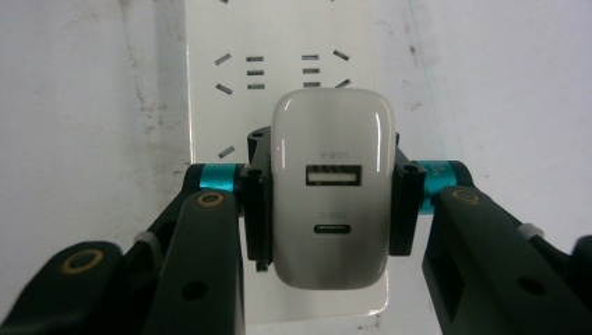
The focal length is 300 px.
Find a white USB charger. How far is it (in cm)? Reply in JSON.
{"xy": [330, 189], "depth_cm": 8.5}
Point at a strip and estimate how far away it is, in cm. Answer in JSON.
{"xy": [279, 42], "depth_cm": 13.7}
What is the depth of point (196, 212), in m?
0.071
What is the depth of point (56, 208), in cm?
15.9
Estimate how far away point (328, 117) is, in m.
0.083
